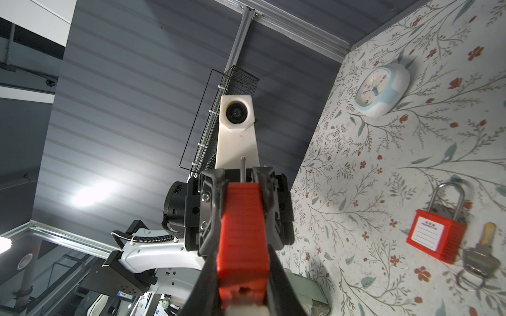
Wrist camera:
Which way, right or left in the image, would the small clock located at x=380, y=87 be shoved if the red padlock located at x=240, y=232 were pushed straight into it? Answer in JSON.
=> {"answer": "right"}
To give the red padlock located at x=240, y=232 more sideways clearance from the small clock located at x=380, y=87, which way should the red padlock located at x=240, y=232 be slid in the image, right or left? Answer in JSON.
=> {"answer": "left"}
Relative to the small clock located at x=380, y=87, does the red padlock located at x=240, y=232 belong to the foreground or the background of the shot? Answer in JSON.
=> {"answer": "the foreground"}
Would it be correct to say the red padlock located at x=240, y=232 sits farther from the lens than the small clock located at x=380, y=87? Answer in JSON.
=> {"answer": "no"}
